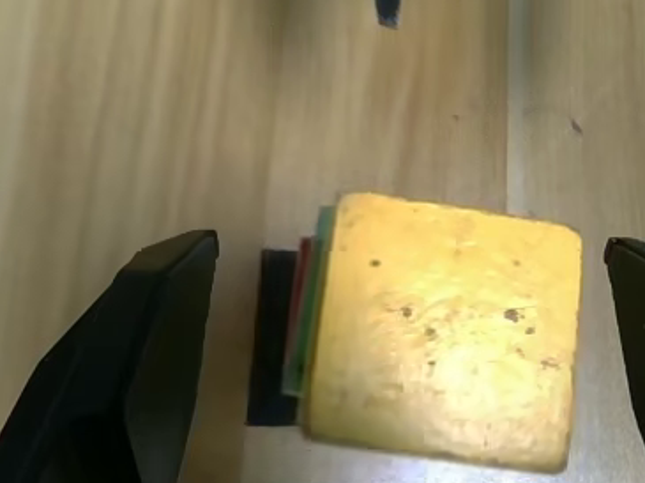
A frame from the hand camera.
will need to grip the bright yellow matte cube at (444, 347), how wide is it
Around 3.9 cm.
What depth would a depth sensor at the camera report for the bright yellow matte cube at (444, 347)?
Around 10.5 cm.
